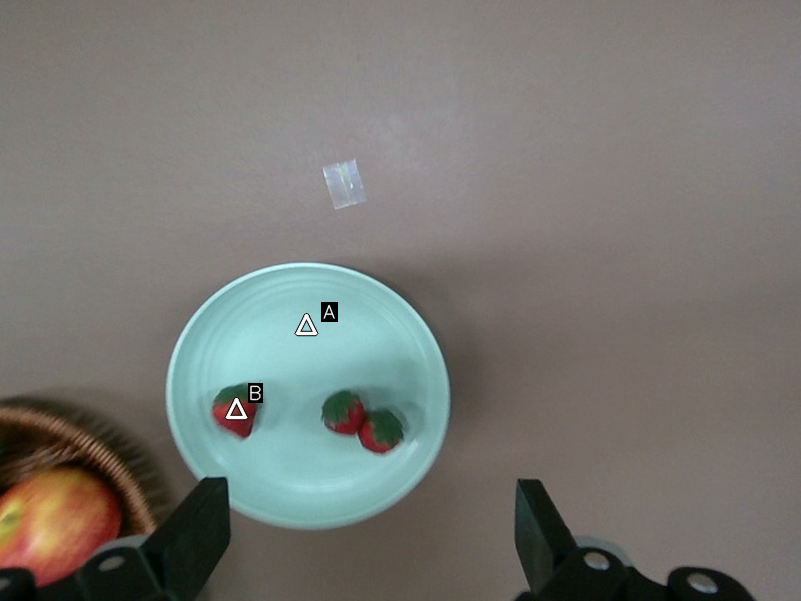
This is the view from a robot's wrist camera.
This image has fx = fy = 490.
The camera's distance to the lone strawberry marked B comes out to 338 millimetres.
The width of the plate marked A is 200 millimetres.
